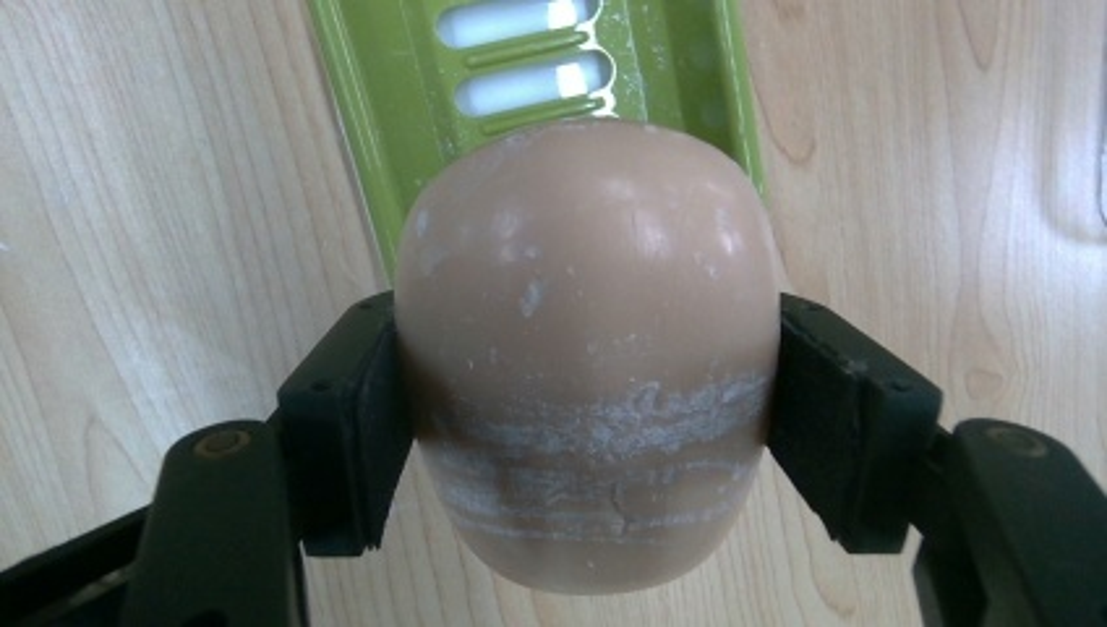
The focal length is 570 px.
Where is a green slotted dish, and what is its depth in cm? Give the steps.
Pixel: (379, 105)
Opposite edges: (345, 140), (745, 51)
Apparent size = √((745 − 345)² + (140 − 51)²) = 410 px
Physical size ≈ 9.2 cm
Distance = focal length × physical size / apparent size = 570 × 9.2 / 410 = 12.8 cm
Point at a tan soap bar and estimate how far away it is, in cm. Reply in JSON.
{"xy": [588, 340], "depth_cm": 6.5}
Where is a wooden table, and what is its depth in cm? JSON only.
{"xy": [144, 197], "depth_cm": 15.0}
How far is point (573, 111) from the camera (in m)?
0.149
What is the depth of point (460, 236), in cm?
6.6
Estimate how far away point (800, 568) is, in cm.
19.8
